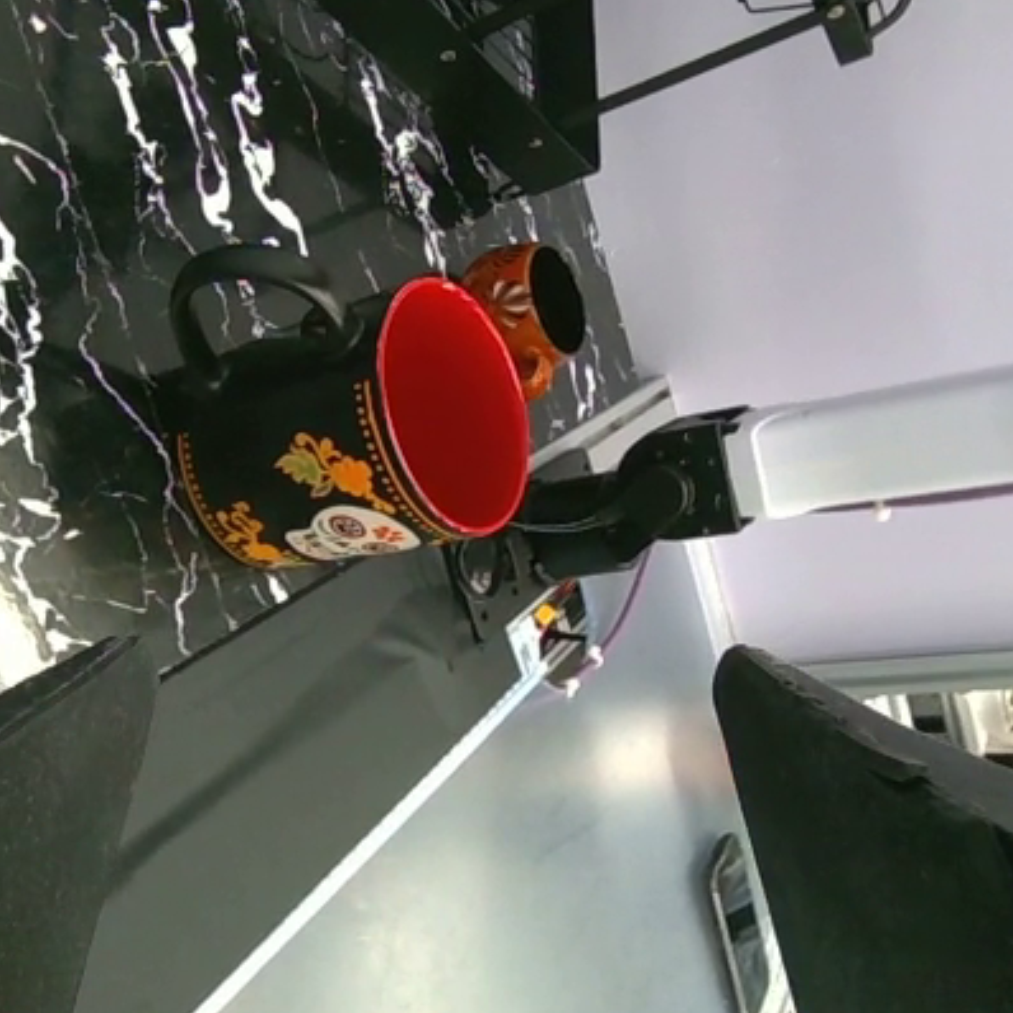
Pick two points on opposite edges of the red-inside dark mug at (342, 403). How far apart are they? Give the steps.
Physical span ~ 14.5 cm
Endpoints: (182, 409), (523, 397)
Span in the image = sqrt((523 - 182)**2 + (409 - 397)**2) = 341 px
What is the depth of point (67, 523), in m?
0.37
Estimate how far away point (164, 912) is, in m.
0.38
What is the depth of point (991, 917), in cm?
7.6
